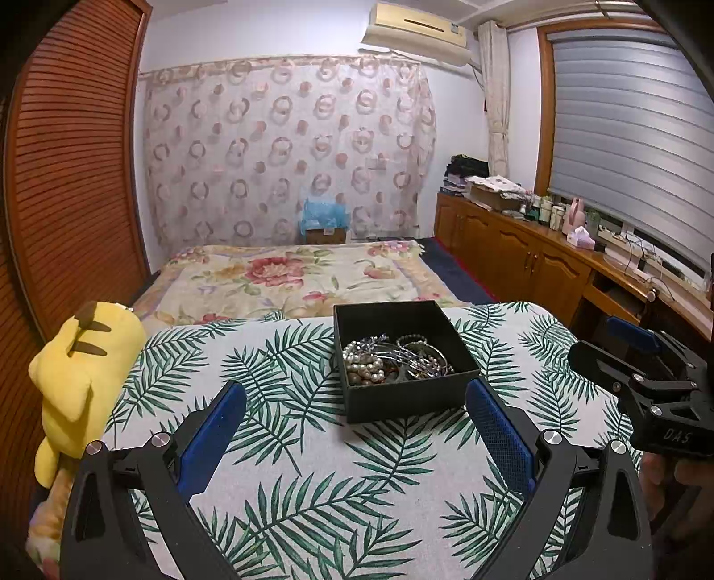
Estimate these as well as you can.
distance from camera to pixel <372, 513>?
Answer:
17.0 centimeters
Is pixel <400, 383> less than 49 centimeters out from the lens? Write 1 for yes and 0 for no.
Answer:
1
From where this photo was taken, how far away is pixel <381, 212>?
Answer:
214.1 centimeters
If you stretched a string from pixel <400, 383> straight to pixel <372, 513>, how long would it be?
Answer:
11.4 centimeters
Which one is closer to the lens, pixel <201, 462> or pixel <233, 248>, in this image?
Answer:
pixel <201, 462>
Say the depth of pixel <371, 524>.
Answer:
16.1 centimeters
